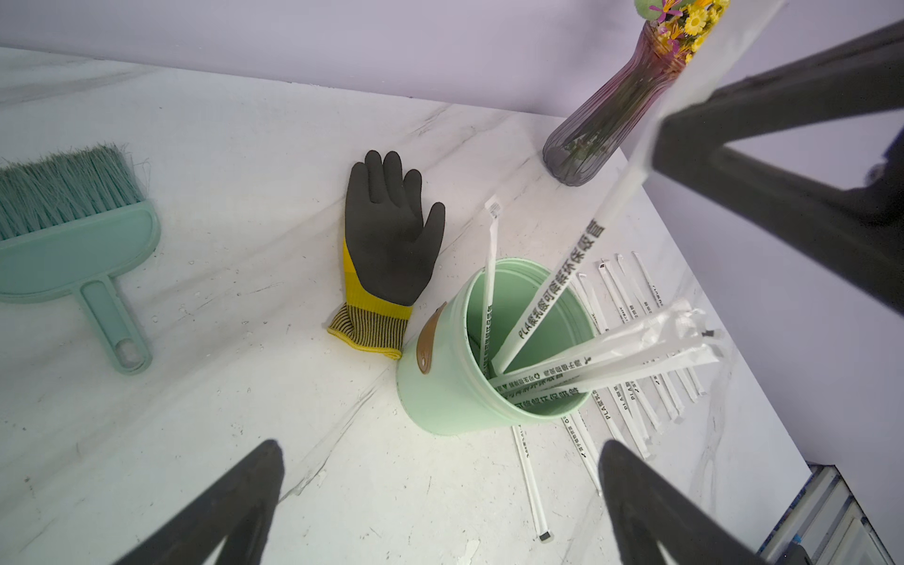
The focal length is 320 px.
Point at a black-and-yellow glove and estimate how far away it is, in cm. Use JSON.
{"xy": [391, 252], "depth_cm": 35.3}
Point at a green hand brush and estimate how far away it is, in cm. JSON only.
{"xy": [80, 226], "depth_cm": 25.7}
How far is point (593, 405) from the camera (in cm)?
39.8
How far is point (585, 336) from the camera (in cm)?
23.6
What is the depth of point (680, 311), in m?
0.150
